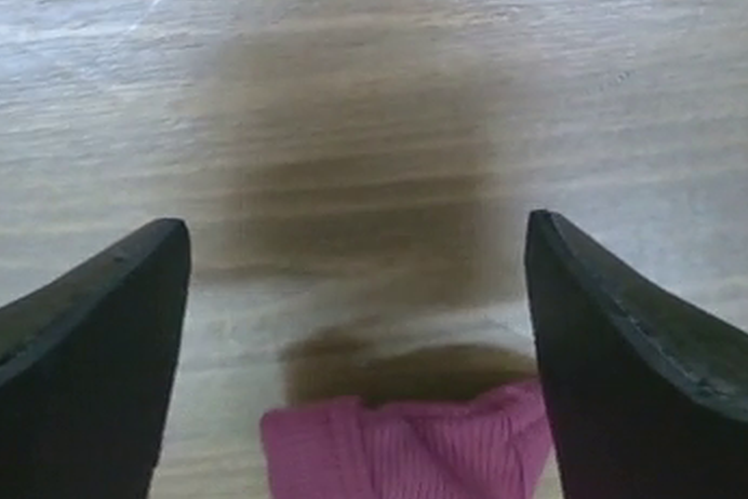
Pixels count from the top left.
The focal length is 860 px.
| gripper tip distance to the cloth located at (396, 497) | 5.7 cm. |
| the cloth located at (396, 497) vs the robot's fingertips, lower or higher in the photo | Lower. |
